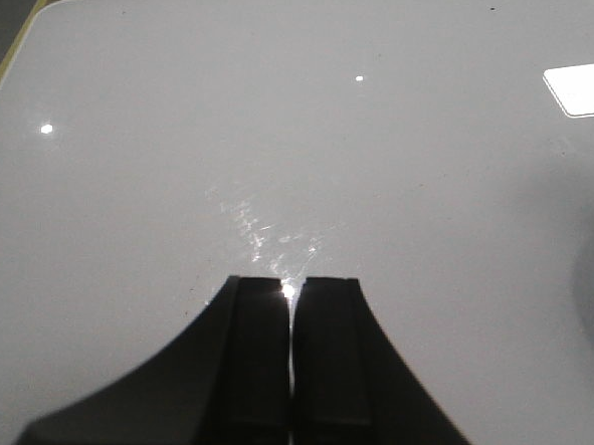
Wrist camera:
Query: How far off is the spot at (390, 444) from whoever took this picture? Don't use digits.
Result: seven centimetres
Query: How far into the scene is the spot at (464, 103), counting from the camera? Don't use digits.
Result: fifty-one centimetres
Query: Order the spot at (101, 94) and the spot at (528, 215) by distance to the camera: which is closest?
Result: the spot at (528, 215)
